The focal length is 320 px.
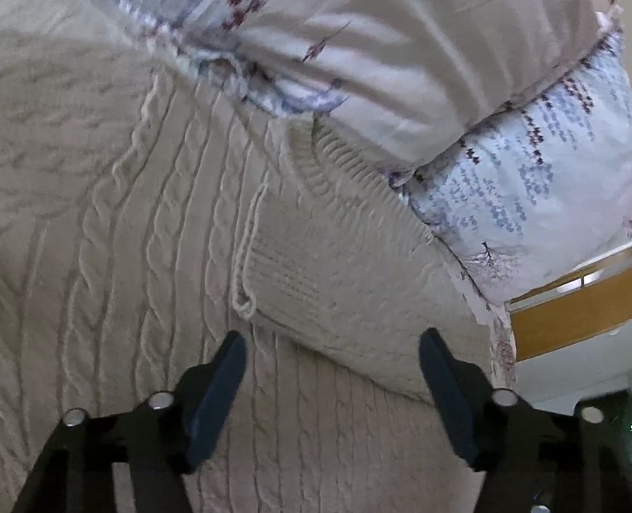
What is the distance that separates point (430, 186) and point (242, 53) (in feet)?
0.822

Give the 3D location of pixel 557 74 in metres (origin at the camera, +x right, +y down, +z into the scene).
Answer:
(0.267, -0.206, 0.243)

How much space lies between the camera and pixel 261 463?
122mm

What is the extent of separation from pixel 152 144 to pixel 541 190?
41.9 centimetres

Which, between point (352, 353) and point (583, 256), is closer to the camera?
point (352, 353)

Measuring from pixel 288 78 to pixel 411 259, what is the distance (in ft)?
0.683

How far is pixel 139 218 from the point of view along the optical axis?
0.123 m

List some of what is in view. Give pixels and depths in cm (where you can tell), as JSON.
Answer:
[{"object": "folded-in sleeve", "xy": [336, 281], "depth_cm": 21.4}, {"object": "ribbed neckline", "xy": [352, 171], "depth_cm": 26.8}, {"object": "cream cable-knit sweater", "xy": [90, 271]}]

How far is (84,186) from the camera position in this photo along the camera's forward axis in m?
0.104

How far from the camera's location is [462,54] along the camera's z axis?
194mm

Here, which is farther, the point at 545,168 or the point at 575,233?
the point at 575,233

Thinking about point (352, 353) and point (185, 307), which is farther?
point (352, 353)

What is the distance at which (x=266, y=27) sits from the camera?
0.532 ft

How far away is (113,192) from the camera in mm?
116

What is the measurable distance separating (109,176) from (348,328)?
0.538 ft

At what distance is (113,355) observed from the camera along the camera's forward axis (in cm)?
9.4

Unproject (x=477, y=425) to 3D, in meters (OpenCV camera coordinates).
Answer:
(0.042, 0.044, 0.068)

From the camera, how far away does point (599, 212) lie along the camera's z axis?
1.179 ft
